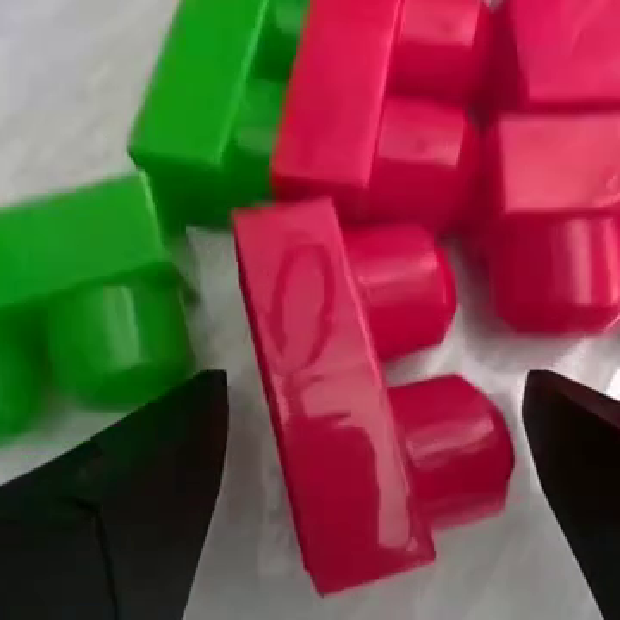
What is the fingertip distance to the red two-stud block near (398,457)? I need it in cm.

Roughly 2.4 cm

to reach the green block near (4,300) the gripper should move how much each direction in its frame
I need it in cm.

Left by 6.6 cm; up by 2.3 cm; back by 0.4 cm

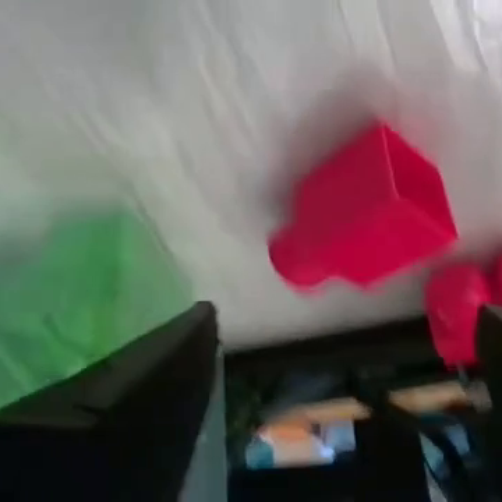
What is the fingertip distance to the red block near (373,223)? I need it in cm.

Roughly 3.4 cm

